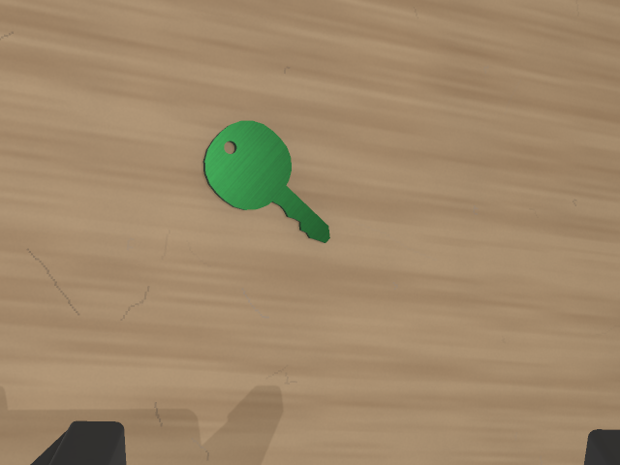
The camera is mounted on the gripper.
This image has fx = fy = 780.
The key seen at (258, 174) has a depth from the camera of 9.5 inches.
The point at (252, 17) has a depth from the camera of 9.6 inches.
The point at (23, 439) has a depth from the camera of 8.7 inches.
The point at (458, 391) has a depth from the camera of 10.6 inches.
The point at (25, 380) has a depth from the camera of 8.7 inches.
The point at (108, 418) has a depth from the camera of 9.1 inches.
